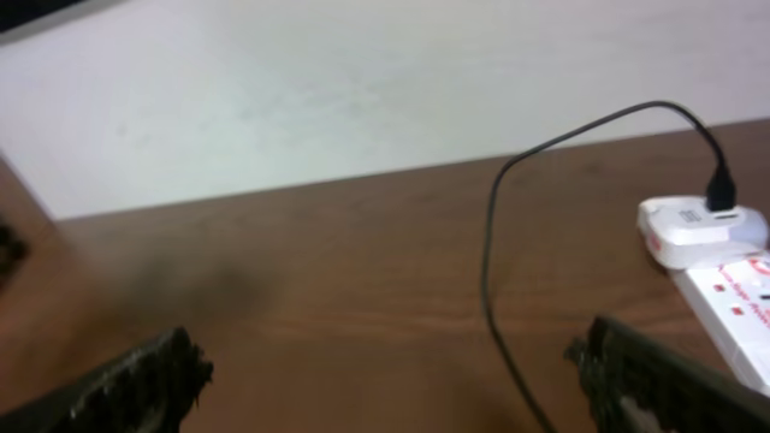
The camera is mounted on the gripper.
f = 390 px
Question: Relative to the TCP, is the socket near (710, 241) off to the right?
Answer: yes

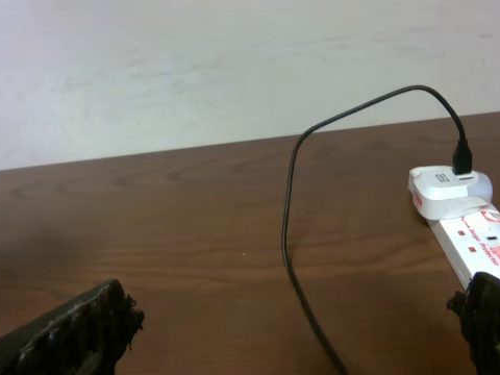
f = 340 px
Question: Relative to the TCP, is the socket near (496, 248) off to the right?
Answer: yes

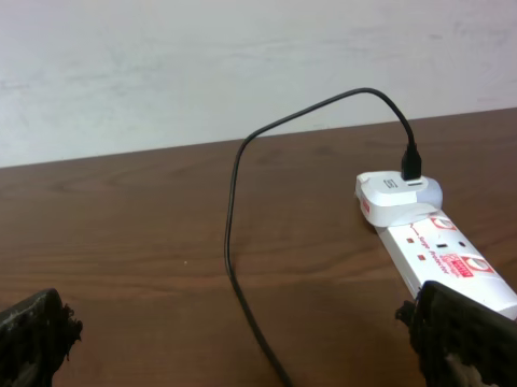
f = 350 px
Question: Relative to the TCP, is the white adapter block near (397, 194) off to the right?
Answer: yes

